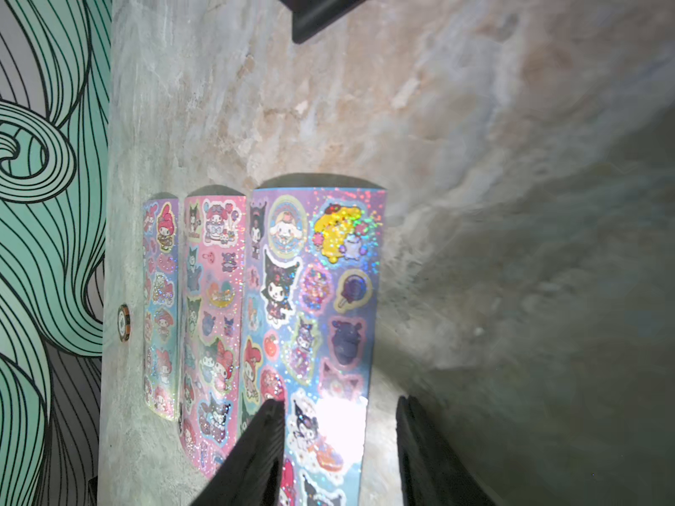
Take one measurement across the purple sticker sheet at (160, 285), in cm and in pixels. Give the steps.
Physical span ≈ 16.5 cm
Edges: (160, 199), (161, 415)
Span in pixels = √((161 - 160)² + (415 - 199)²) = 216 px
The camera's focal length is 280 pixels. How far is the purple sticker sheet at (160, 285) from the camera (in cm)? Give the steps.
Depth = focal length × physical span / span in pixels = 280 × 16.5 / 216 = 21.4 cm
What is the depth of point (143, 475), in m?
0.28
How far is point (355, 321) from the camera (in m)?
0.10
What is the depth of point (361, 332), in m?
0.10
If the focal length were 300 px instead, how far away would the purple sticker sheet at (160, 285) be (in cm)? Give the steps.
Depth = focal length × physical span / span in pixels = 300 × 16.5 / 216 = 22.9 cm
